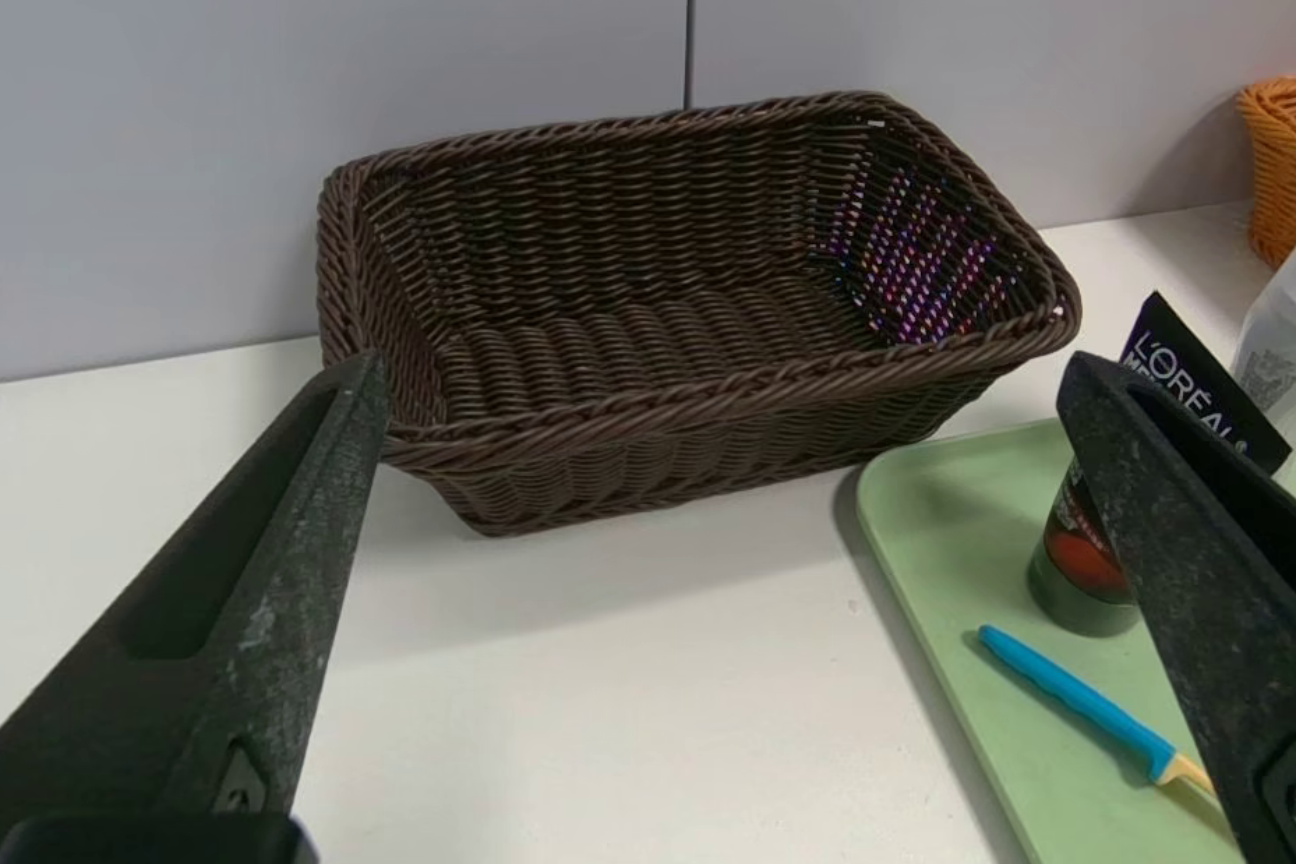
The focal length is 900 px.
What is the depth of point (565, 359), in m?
0.464
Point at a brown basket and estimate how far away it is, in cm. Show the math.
Position in the image: (685, 304)
Endpoints: (662, 117), (730, 489)
Span in the image = sqrt((730 - 662)**2 + (489 - 117)**2) = 378 px
Actual span ~ 18.7 cm
Distance from the camera = focal length * actual span / span in the image = 900 * 18.7 / 378 = 44.5 cm
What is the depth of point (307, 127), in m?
0.415
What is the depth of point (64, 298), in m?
0.445
